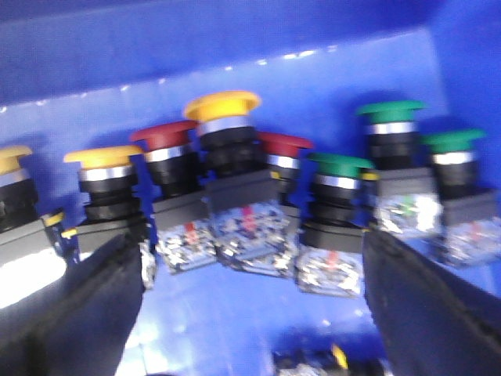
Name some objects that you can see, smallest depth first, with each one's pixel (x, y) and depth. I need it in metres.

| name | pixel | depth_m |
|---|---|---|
| yellow push button switch | [209, 107] | 0.184 |
| yellow push button switch | [9, 156] | 0.189 |
| yellow push button switch | [112, 157] | 0.192 |
| green push button switch | [332, 164] | 0.213 |
| green push button switch | [392, 111] | 0.220 |
| blue plastic bin | [75, 74] | 0.221 |
| green push button switch | [443, 142] | 0.226 |

